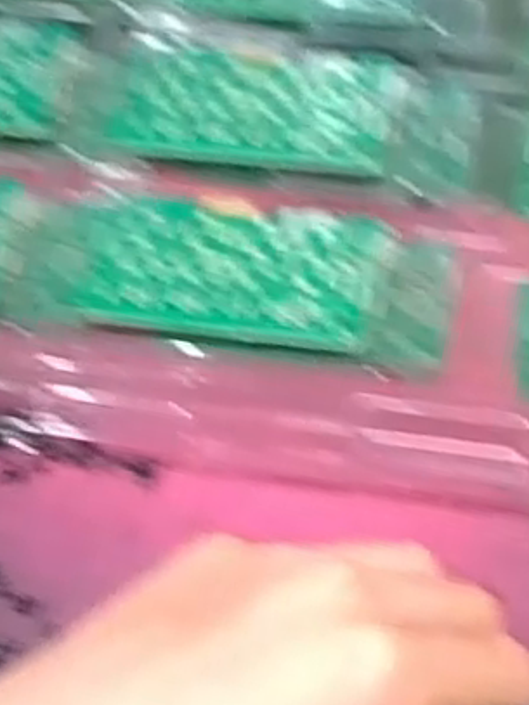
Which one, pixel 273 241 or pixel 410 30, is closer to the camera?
pixel 273 241

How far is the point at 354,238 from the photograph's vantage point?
384 millimetres

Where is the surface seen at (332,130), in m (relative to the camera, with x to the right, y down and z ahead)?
(0.023, -0.075, 0.412)

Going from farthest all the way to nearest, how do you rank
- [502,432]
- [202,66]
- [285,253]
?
[202,66], [285,253], [502,432]

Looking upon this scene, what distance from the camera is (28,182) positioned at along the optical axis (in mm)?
409

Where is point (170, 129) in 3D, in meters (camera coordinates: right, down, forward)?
(-0.033, -0.078, 0.422)

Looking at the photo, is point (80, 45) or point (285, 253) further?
point (80, 45)

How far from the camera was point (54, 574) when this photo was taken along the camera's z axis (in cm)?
36.1

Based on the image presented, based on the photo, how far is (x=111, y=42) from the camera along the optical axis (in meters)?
0.44

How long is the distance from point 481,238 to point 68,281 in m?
0.14

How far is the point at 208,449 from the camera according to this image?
0.37 metres

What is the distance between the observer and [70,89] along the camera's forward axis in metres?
0.43

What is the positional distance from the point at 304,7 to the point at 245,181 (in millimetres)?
82

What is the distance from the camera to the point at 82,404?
14.65 inches

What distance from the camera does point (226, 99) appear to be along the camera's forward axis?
0.42m

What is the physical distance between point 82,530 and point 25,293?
7.9 centimetres

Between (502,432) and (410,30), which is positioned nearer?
(502,432)

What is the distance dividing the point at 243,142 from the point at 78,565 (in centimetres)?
15.5

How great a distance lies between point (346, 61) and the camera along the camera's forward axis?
42.5 centimetres

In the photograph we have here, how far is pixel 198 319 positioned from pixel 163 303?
14mm

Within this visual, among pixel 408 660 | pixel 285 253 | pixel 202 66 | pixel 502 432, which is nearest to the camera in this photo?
pixel 408 660

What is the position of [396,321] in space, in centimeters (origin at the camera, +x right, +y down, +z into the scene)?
(4.1, -1.0, 37.7)

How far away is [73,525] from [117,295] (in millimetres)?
75
